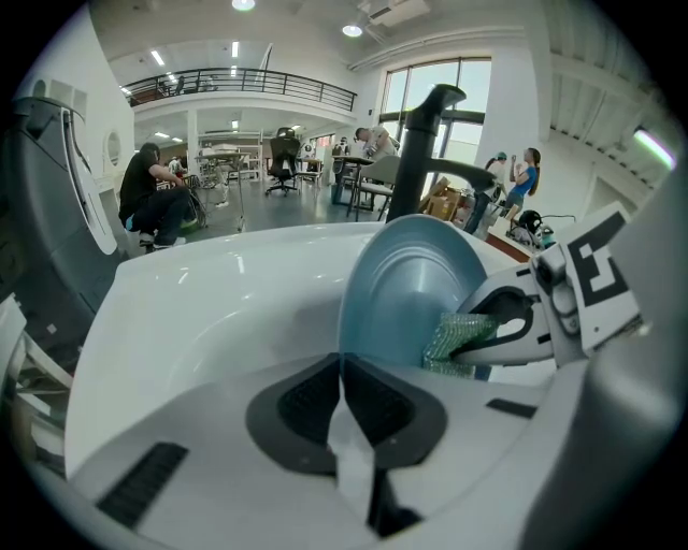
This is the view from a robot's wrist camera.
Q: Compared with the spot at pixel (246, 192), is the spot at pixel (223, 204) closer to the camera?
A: yes
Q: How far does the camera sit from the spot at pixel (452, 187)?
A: about 9.6ft
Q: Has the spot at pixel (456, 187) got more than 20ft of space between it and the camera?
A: no
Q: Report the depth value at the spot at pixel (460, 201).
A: about 8.6ft
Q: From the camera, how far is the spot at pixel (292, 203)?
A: about 7.5ft
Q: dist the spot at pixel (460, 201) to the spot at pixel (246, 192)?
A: about 13.9ft
